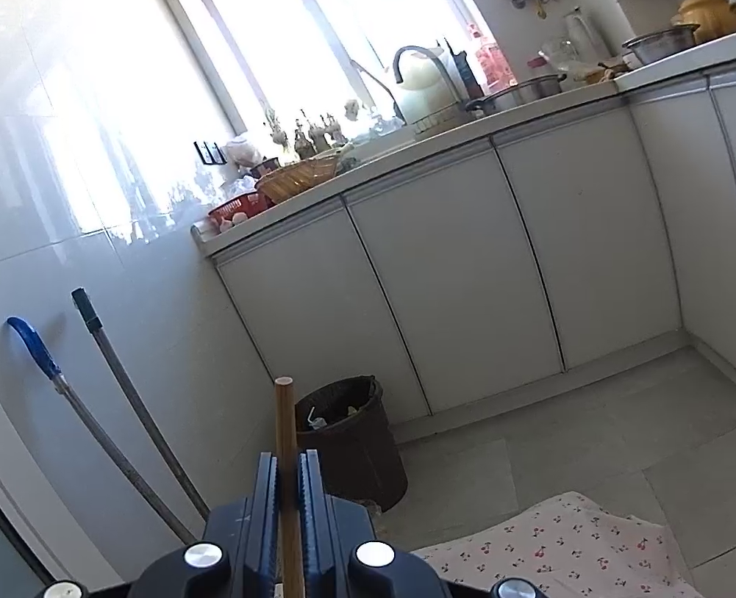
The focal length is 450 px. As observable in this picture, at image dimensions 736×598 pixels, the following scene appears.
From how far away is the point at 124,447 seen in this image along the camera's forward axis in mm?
679

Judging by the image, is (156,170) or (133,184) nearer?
(133,184)

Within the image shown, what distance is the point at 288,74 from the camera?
1.70m

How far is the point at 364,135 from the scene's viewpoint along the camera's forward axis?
164.0cm

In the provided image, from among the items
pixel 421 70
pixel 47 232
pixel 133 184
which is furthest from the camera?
pixel 421 70

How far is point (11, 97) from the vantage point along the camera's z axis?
645mm

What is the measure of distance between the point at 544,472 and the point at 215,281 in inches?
39.21

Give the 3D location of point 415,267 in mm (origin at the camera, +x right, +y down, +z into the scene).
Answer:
(123, -82, 1154)

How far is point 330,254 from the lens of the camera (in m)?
1.17

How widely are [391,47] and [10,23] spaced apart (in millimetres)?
1324

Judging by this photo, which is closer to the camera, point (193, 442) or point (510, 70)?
point (193, 442)

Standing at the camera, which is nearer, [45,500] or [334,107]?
[45,500]

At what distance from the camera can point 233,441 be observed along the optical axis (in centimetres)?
100.4

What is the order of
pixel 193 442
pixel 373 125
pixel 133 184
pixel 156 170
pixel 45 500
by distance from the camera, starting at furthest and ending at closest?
pixel 373 125 > pixel 156 170 > pixel 133 184 > pixel 193 442 > pixel 45 500

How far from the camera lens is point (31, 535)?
342 mm

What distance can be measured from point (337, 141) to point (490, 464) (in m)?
1.25

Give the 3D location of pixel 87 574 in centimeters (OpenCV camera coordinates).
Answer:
(-32.5, 32.6, 38.8)

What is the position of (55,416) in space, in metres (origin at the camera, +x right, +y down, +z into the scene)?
(-0.476, 0.173, 0.558)

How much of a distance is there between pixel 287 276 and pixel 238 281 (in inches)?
5.68

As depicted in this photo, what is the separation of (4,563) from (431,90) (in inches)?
63.66

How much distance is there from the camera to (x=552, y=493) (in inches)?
35.23

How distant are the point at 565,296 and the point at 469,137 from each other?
47.2 cm

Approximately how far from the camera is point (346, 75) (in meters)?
1.66
